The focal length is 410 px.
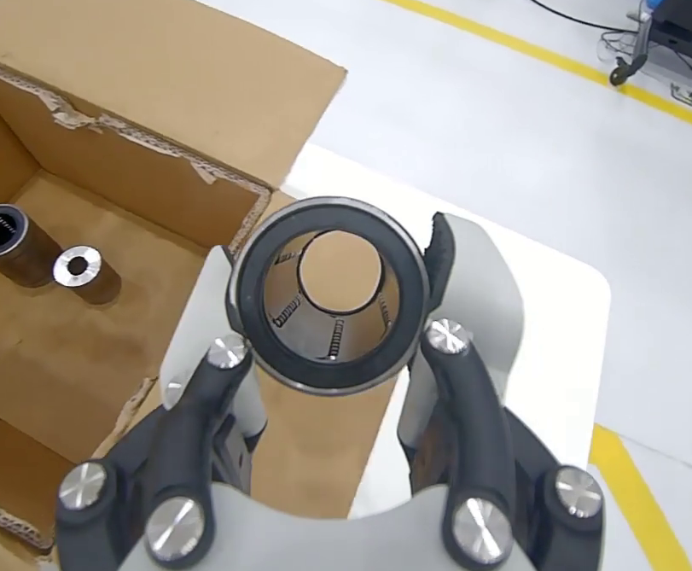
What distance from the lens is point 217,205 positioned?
12.64 inches

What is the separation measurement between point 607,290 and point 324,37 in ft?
4.970

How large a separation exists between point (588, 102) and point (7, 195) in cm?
185.4

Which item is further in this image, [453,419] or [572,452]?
[572,452]

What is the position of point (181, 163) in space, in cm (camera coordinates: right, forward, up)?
(-12.2, 28.7, 8.8)

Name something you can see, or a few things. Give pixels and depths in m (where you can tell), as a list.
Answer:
- cylinder (8, 245): 0.319 m
- hollow metal sleeve (328, 301)

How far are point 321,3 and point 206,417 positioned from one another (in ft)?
6.506

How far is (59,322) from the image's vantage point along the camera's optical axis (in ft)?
1.213

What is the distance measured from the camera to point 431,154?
1.331 metres

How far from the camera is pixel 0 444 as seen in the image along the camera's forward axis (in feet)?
0.908

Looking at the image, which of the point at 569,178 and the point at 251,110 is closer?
the point at 251,110

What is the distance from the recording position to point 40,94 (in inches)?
11.22

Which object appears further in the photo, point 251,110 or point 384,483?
point 384,483

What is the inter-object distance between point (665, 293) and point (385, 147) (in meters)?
0.988

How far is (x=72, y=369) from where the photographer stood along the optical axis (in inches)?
14.02

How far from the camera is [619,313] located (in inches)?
45.51

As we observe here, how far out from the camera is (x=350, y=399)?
23.1cm

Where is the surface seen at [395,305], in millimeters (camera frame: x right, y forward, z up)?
(11, 97, -5)
